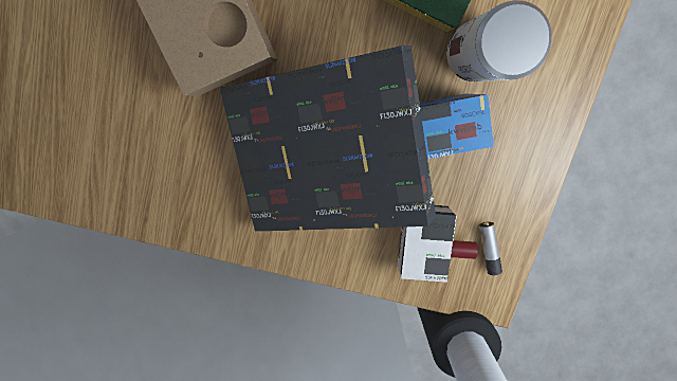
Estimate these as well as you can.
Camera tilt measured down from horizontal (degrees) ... 77
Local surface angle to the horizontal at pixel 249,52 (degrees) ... 0
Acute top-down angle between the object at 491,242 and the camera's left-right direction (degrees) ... 76
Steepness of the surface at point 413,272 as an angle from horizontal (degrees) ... 0
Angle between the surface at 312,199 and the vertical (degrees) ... 65
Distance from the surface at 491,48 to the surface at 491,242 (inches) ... 9.7
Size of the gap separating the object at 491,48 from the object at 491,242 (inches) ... 6.7
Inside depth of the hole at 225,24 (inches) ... 0.6
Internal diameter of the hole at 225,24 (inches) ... 1.7
